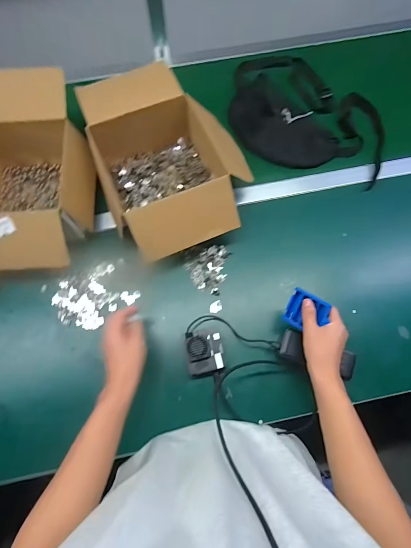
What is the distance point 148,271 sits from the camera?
0.632 meters

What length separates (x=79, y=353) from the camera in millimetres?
584

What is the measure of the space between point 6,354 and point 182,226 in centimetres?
43.6

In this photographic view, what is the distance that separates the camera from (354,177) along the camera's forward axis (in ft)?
2.303

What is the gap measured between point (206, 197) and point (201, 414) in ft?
1.288

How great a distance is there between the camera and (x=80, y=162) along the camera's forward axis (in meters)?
0.617

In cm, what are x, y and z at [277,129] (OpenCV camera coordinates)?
(16.9, -34.0, 71.5)

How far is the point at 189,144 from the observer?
2.380 feet

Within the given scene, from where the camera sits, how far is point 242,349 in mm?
583

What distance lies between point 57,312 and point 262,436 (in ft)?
1.457

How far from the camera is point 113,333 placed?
0.488 metres

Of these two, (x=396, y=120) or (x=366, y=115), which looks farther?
(x=396, y=120)

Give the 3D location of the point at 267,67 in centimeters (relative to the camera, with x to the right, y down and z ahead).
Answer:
(16.4, -54.9, 80.7)

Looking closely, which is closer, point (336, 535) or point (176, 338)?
point (336, 535)

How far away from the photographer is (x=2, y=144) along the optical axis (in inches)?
26.99

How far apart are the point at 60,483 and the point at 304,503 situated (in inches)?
11.38

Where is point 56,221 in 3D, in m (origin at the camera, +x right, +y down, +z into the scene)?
(-0.259, -0.091, 0.530)

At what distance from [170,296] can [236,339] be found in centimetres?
15.9

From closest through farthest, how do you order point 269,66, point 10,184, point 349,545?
point 349,545 < point 10,184 < point 269,66

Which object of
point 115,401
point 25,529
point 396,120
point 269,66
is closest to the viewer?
point 25,529

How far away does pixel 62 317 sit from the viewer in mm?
605

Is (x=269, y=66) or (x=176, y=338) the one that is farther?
(x=269, y=66)

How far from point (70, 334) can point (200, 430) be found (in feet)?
1.022
